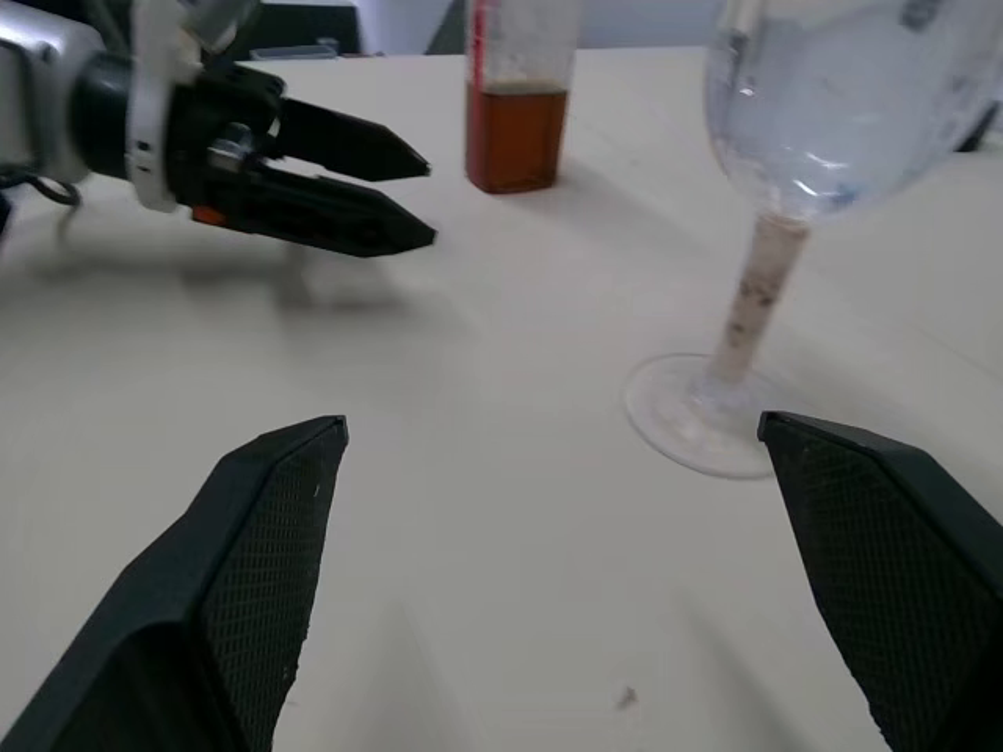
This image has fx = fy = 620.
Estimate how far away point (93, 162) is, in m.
0.25
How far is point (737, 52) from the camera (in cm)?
15.7
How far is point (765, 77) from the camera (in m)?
0.15
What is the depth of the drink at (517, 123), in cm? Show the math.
Real size ≈ 6.6 cm
Edge pixels: (517, 82), (517, 191)
Size in pixels = 191 - 82 = 109 px
Distance = focal length × real size / size in pixels = 620 × 6.6 / 109 = 37.5 cm
